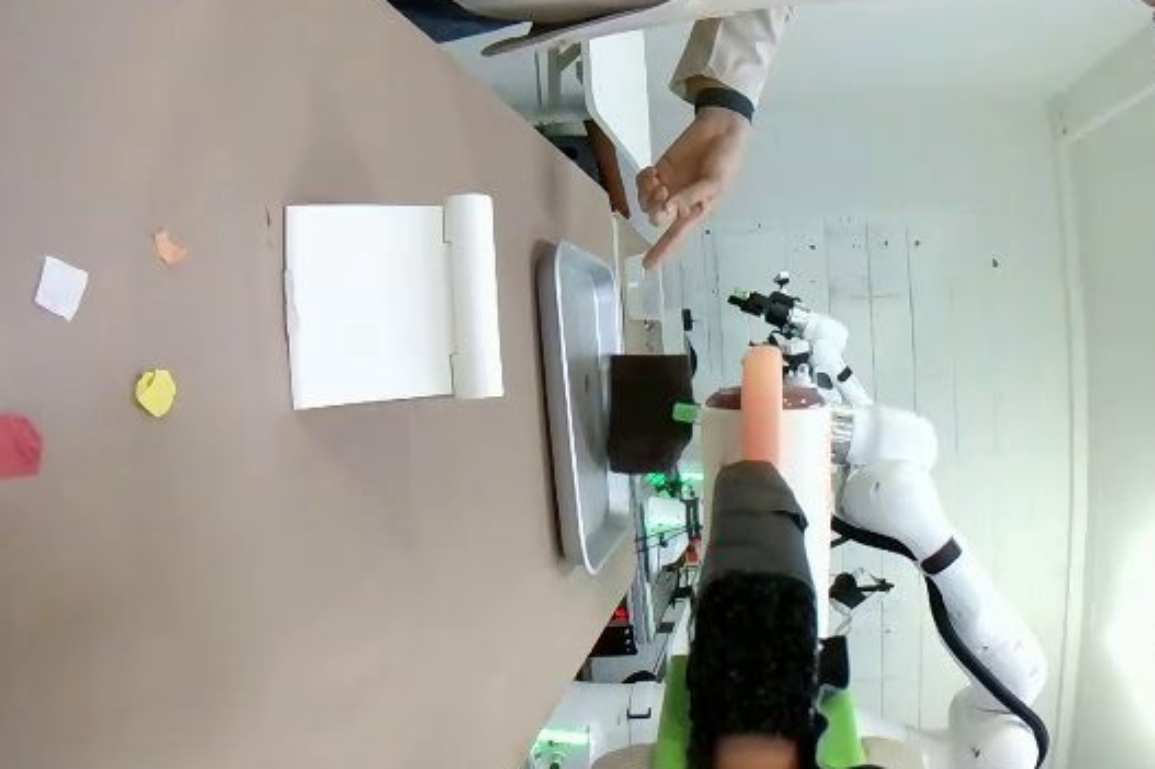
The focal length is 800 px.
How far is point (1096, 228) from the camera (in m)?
3.269
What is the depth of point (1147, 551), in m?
2.978
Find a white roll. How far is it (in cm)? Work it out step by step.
Pixel: (467, 213)
Edge pixels: (466, 196), (478, 397)
Size in pixels = √((478 - 466)² + (397 - 196)²) = 201 px
Physical size ≈ 10.6 cm
Distance from the camera = focal length × physical size / size in pixels = 800 × 10.6 / 201 = 42.2 cm
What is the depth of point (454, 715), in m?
0.521
